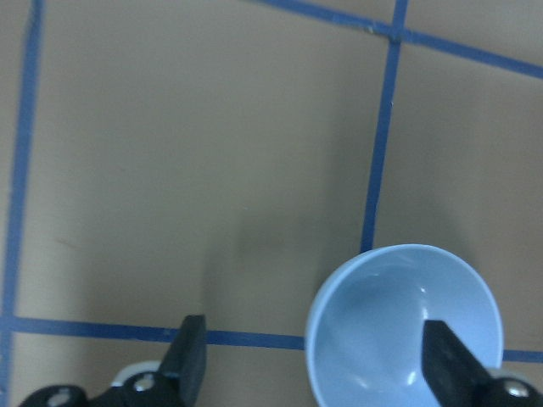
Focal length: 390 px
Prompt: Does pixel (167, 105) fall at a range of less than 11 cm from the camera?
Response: no

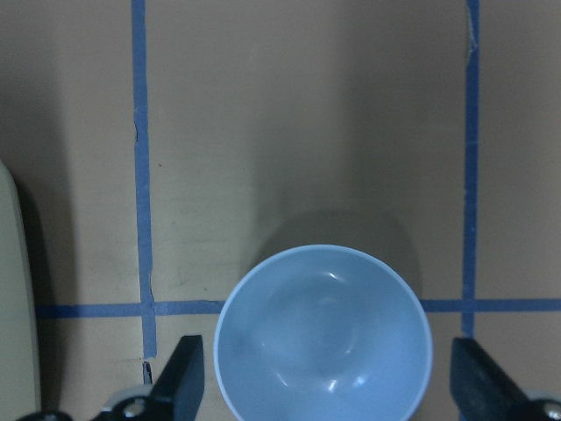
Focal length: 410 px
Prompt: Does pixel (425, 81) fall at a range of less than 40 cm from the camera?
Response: yes

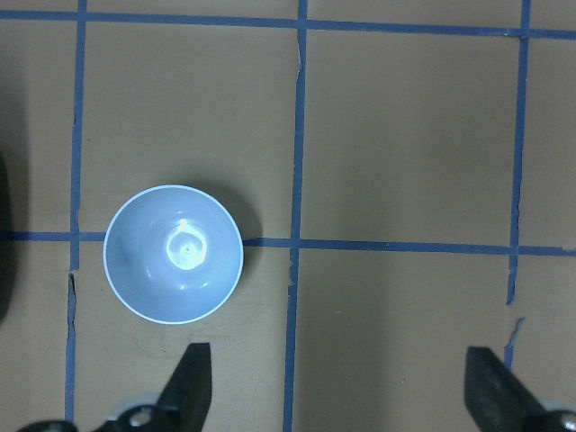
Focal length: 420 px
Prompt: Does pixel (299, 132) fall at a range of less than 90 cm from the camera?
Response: yes

